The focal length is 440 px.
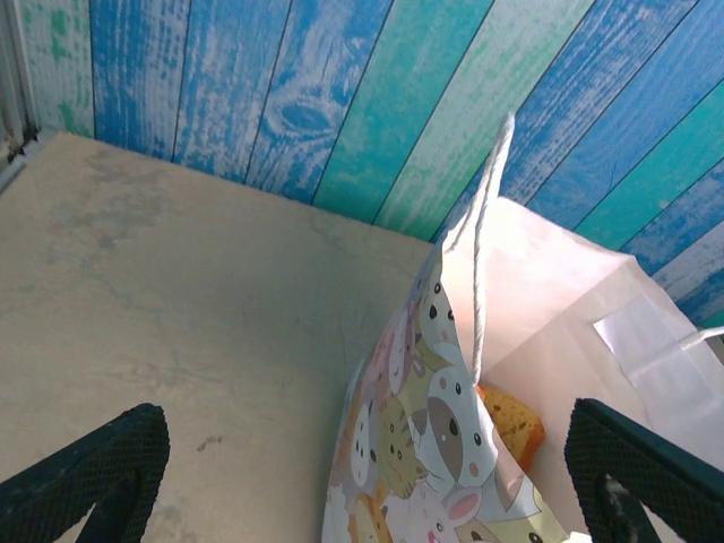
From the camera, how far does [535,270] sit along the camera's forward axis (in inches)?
12.04

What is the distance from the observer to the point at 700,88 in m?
0.51

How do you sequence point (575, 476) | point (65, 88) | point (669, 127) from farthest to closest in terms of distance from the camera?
point (669, 127) → point (65, 88) → point (575, 476)

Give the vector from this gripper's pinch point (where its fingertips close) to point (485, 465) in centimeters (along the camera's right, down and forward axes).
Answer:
(4.5, 3.9, 6.8)

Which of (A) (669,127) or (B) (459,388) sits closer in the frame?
(B) (459,388)

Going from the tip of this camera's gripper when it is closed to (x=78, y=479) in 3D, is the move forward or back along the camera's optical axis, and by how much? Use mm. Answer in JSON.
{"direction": "back", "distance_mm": 28}

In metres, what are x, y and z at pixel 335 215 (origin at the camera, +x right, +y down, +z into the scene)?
(-0.040, -0.078, 0.615)

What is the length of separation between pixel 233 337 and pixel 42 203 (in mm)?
245

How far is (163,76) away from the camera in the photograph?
0.50 meters

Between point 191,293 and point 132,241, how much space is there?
88 mm

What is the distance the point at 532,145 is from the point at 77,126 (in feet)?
1.87

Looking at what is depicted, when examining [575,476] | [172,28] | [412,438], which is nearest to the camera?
[575,476]

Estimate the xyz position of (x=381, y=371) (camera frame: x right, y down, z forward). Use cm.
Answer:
(1.1, 6.0, 26.8)

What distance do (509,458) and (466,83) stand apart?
453 millimetres

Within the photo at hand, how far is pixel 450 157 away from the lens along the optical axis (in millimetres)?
577

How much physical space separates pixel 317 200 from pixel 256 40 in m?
0.22

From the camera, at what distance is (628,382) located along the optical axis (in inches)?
11.06

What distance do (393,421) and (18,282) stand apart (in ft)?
1.22

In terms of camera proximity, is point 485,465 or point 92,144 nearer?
point 485,465

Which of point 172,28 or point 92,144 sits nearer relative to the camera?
point 172,28

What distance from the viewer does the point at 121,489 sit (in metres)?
0.08

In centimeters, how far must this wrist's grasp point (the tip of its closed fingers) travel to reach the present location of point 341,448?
26.0

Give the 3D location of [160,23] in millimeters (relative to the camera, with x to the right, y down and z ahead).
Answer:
(-214, -261, 458)

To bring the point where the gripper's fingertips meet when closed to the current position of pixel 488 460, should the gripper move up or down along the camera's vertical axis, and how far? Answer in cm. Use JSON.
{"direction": "down", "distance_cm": 3.7}

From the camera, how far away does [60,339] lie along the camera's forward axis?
1.235ft

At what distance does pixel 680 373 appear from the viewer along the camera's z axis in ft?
0.83

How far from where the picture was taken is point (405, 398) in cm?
22.2
